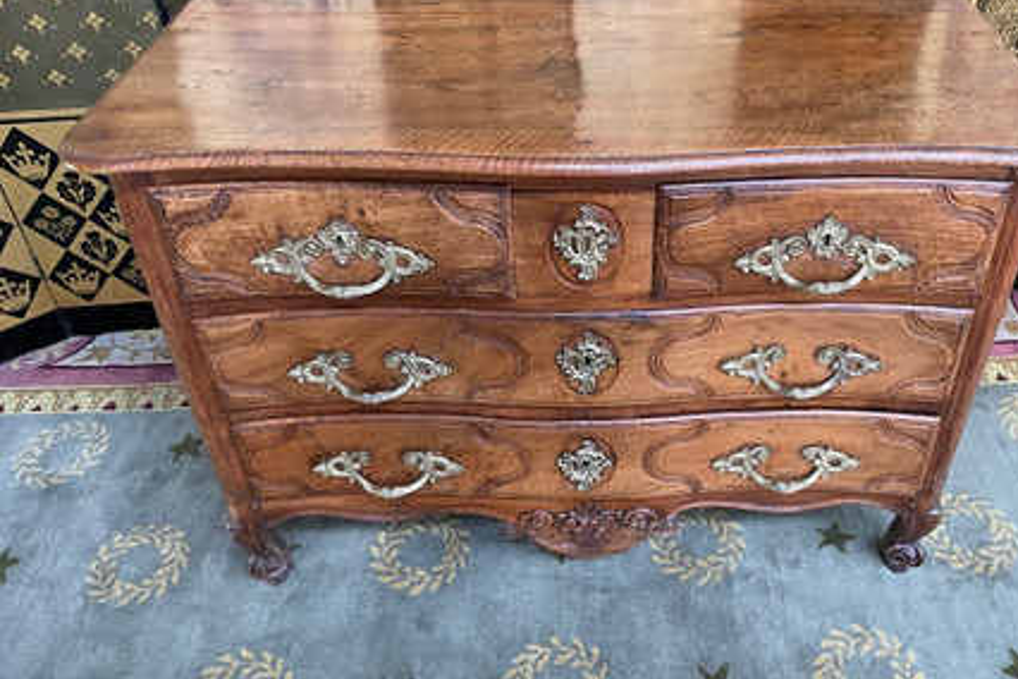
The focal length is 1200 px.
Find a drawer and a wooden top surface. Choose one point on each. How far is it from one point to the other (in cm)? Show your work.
Drawer: at (584, 357), depth ≈ 160.8 cm
Wooden top surface: at (572, 82), depth ≈ 155.2 cm
Difference across the image ≈ 36.0 cm
Depth difference = 160.8 − 155.2 = 5.6 cm
Straight-line distance = √(difference across the image² + depth difference²) = √(36.0² + 5.6²) = 36.4 cm
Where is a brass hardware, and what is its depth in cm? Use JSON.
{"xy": [825, 247], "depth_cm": 150.3}
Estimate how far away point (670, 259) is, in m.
1.52
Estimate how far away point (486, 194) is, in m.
1.46
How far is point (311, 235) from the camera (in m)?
1.49
